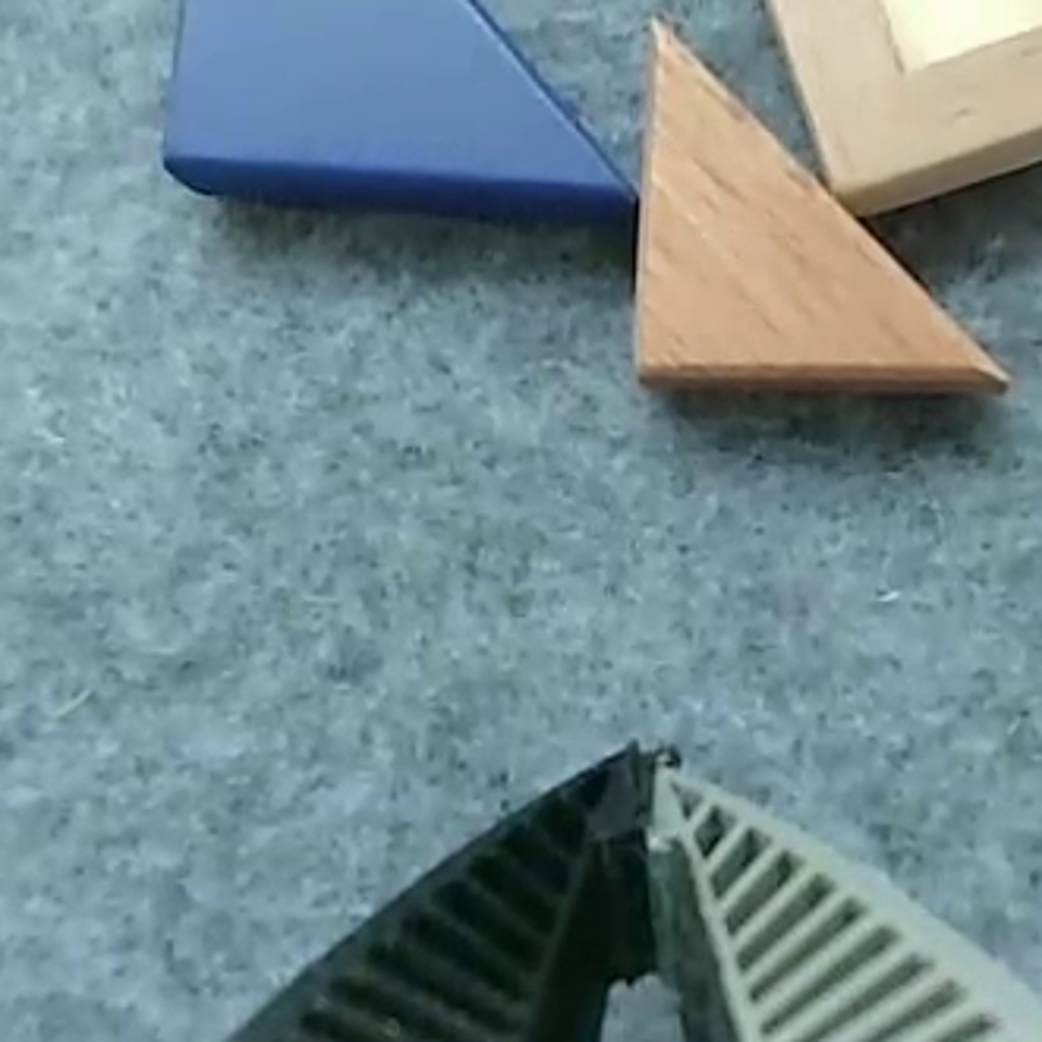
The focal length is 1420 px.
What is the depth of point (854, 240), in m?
0.129
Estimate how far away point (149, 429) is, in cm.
14.6
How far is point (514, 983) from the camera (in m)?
0.101
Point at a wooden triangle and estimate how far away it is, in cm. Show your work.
Location: (775, 272)
Edges: (646, 382), (834, 200)
Size in the image = sqrt((834 - 646)^2 + (382 - 200)^2) = 262 px
Real size: about 2.4 cm
Distance from the camera = focal length * real size / size in the image = 1420 * 2.4 / 262 = 13.0 cm
